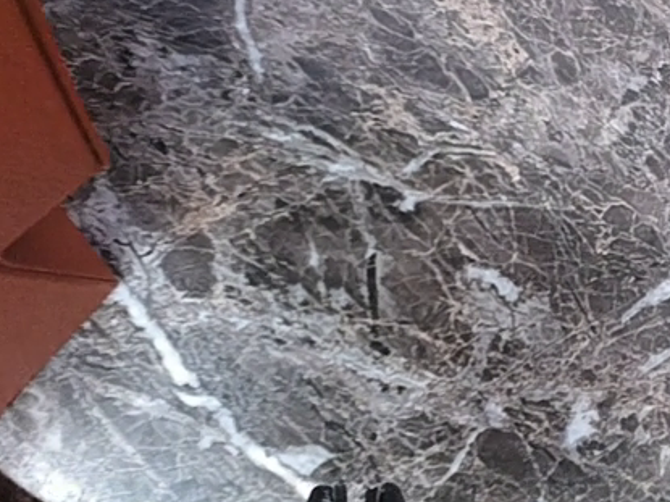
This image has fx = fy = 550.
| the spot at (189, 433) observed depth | 0.141 m |
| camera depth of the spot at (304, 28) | 0.152 m |
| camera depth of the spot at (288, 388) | 0.141 m |
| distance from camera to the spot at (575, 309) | 0.139 m |
